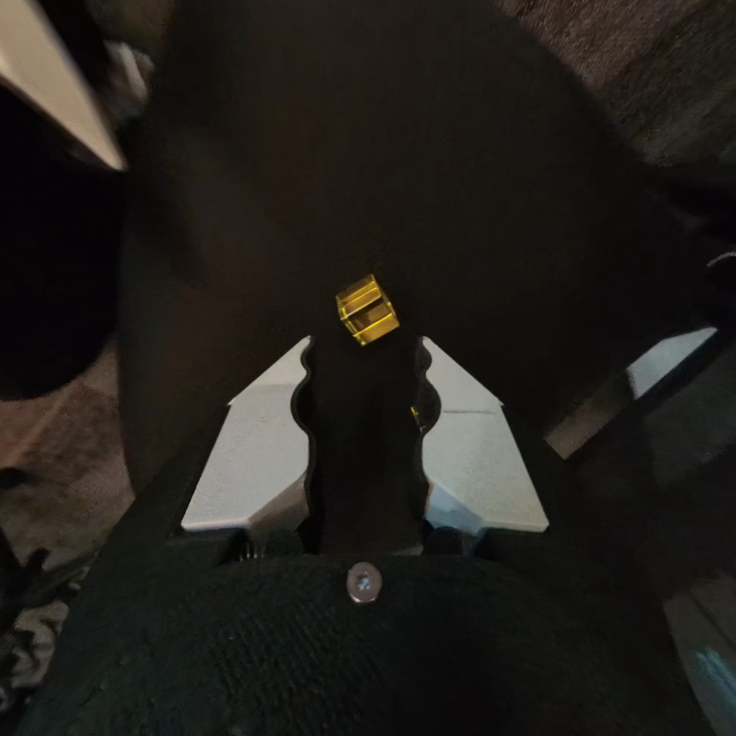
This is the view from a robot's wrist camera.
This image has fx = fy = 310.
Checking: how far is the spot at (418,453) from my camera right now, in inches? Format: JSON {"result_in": 3.1}
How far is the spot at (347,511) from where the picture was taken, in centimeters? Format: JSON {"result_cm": 36.1}
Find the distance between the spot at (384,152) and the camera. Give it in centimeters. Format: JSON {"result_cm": 14.3}
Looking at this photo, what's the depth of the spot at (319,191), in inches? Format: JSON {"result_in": 5.9}
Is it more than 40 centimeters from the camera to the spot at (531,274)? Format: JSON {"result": false}
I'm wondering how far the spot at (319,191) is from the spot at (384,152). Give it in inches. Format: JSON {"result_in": 1.4}
